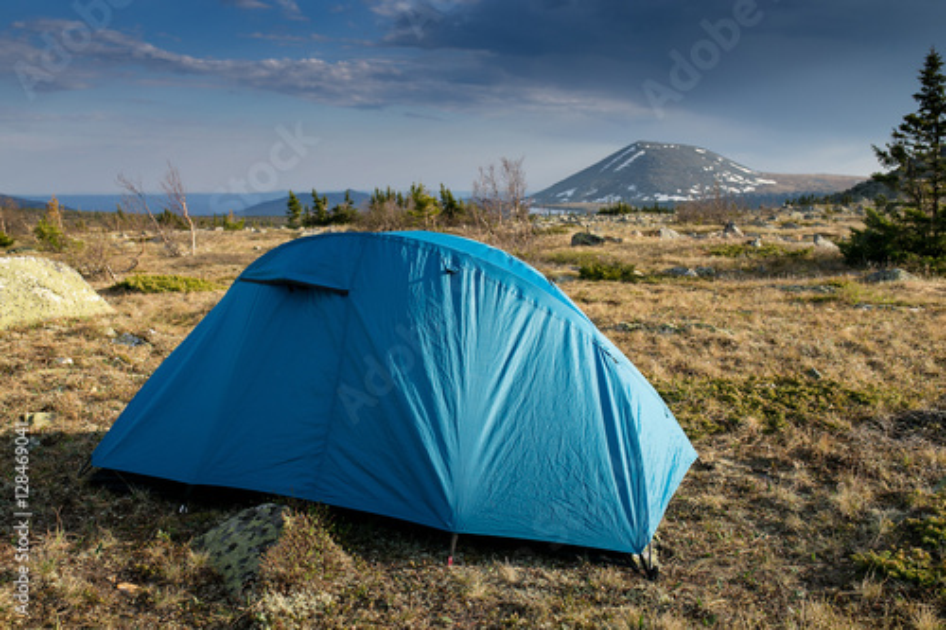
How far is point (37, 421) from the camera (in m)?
6.338
